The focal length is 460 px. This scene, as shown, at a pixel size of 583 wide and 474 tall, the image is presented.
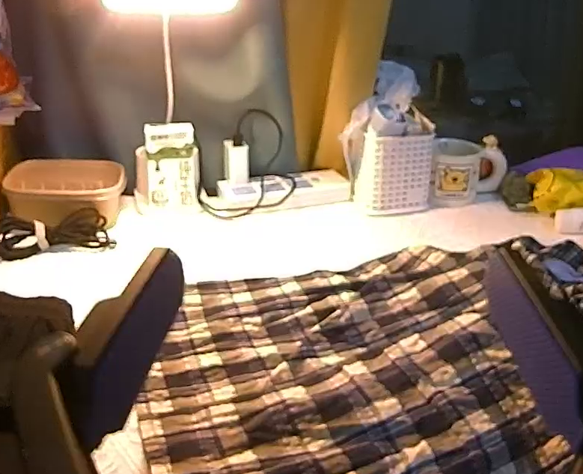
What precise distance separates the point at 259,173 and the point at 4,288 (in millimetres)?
397

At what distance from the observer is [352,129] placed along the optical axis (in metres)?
0.607

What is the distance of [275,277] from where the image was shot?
0.489m

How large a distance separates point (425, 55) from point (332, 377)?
0.759m

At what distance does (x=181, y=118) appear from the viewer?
612mm

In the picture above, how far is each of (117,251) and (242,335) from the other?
8.10 inches

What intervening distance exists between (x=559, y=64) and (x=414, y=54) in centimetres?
42.9

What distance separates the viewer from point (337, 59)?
58.6cm

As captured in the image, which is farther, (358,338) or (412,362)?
(358,338)

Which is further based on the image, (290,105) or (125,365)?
(290,105)

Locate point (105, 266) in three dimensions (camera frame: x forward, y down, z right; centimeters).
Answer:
(48.0, 4.0, -20.3)

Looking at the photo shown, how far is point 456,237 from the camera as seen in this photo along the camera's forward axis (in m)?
0.571

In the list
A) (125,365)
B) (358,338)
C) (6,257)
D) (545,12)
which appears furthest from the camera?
(545,12)

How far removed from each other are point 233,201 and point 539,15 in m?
0.844

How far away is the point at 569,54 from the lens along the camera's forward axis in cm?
93.8

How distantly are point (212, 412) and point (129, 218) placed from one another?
36.7 cm

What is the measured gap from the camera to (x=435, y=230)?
58.9 cm

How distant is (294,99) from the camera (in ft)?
2.065

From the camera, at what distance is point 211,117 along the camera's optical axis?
612 millimetres

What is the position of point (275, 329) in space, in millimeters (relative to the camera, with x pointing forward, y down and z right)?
(403, 83, -15)

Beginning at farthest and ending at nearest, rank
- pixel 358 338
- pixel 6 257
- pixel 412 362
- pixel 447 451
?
pixel 6 257
pixel 358 338
pixel 412 362
pixel 447 451

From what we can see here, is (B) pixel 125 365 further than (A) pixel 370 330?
No

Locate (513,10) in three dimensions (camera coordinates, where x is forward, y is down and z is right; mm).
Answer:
(860, -496, 504)
